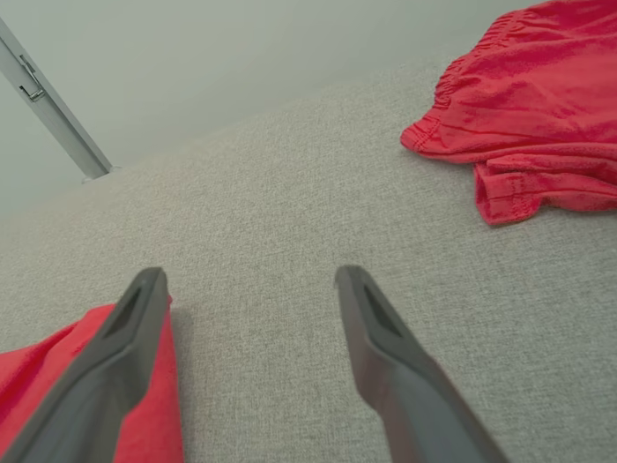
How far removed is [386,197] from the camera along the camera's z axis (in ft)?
0.88

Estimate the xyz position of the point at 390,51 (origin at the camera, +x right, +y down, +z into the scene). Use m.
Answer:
(0.121, -0.271, 0.692)

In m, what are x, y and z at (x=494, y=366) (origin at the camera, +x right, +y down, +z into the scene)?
(0.074, 0.055, 0.188)

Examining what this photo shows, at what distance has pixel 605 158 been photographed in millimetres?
205

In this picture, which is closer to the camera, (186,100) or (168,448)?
(168,448)

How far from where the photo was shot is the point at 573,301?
0.20 meters

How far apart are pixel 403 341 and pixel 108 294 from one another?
266 mm

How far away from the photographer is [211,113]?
76.1cm

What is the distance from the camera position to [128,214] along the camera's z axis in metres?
0.37

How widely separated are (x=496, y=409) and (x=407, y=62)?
30.3 centimetres

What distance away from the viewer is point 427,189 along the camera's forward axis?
26.5 cm

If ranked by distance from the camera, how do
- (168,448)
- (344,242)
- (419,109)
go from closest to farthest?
(168,448), (344,242), (419,109)

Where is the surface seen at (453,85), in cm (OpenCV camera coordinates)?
(8.2, -8.3, 26.7)

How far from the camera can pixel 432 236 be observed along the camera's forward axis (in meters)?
0.24

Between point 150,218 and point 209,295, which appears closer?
point 209,295

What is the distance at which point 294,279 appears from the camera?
0.814 feet

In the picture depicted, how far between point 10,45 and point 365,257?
748 mm

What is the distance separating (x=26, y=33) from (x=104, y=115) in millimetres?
176

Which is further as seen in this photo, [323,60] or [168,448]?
[323,60]

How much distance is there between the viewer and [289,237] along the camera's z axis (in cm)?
27.2

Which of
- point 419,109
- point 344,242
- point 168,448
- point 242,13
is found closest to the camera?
point 168,448

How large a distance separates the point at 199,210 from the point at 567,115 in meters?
0.23

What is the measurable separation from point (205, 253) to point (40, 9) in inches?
23.99
